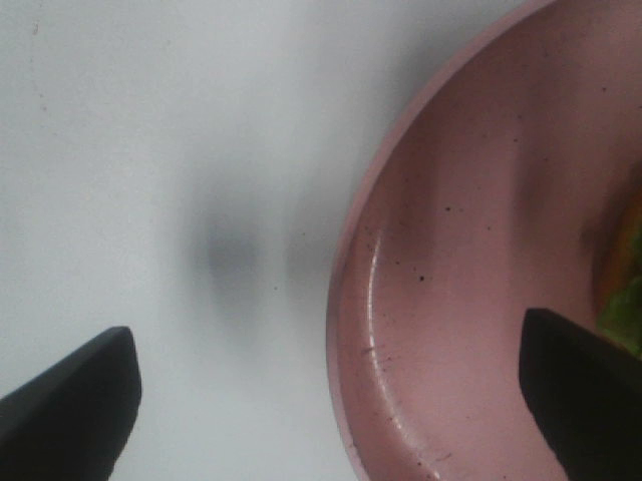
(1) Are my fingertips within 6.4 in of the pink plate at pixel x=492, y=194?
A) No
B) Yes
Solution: B)
